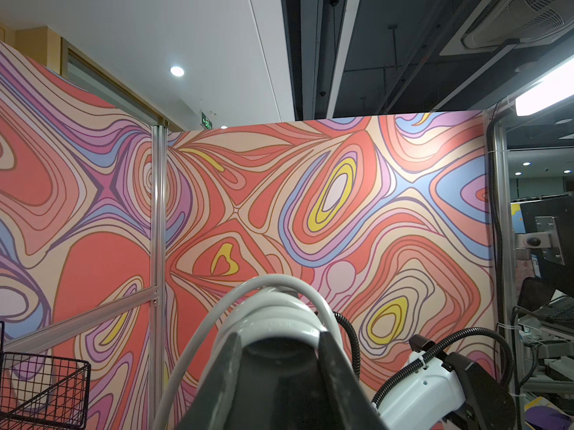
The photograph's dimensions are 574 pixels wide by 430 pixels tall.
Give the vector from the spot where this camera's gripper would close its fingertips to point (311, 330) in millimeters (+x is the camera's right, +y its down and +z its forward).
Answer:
(14, -5, 4)

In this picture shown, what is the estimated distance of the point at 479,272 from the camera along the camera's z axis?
71.2 cm

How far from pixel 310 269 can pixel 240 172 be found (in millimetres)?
356

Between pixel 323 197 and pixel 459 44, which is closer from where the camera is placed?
pixel 323 197

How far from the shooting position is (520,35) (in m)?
2.049

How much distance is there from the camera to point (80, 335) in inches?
20.59

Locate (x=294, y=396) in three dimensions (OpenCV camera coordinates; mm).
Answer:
(2, 53, 76)

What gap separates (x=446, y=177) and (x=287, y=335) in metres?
0.791

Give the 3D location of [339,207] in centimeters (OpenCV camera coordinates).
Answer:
(15.7, -2.1, 72.9)

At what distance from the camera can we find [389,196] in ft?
2.374

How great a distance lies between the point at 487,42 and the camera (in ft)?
7.078

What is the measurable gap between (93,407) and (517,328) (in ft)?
3.554

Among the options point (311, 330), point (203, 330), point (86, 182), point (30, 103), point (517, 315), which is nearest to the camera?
point (311, 330)

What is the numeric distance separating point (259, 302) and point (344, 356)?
49 millimetres

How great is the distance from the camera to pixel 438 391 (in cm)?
33.9

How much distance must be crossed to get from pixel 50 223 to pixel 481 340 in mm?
1105

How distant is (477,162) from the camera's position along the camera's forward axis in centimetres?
72.0

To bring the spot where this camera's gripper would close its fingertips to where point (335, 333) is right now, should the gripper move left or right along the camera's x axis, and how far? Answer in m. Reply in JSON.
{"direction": "right", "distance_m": 0.027}

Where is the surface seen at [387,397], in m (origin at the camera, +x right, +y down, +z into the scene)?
(0.138, 0.234, 0.339)

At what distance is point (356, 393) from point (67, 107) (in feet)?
2.349

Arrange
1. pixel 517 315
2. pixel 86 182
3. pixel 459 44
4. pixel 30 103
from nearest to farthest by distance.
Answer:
pixel 30 103 → pixel 86 182 → pixel 517 315 → pixel 459 44

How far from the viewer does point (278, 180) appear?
741 millimetres

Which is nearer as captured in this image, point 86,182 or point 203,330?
point 203,330

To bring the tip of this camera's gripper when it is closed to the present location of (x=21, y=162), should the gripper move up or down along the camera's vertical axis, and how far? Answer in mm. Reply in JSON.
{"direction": "up", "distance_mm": 140}

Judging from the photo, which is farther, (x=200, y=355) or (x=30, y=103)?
(x=200, y=355)

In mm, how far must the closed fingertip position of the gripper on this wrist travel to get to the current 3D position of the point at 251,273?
671

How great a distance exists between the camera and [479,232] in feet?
2.345
